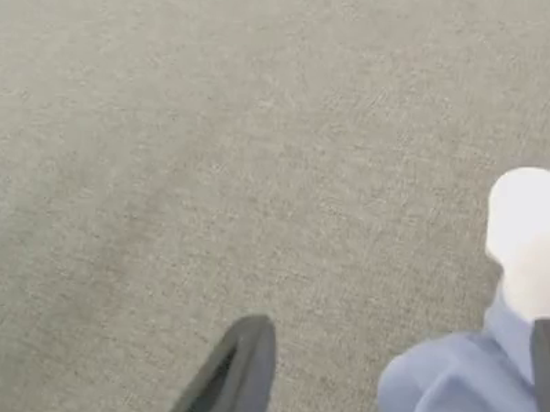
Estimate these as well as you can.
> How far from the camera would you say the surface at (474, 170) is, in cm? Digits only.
28.3
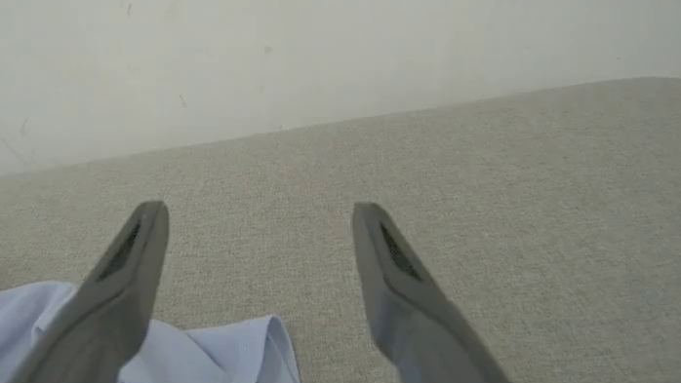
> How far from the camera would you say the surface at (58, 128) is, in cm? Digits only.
59.9
